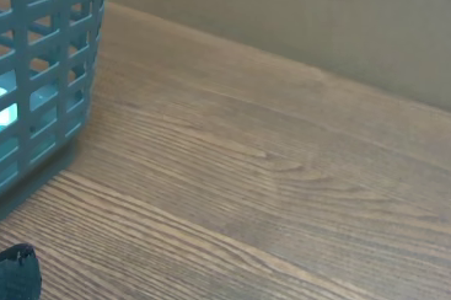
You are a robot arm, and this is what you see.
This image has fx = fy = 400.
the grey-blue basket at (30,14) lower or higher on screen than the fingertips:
higher
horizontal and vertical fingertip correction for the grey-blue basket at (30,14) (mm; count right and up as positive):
[-106, 35]
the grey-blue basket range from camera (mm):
198
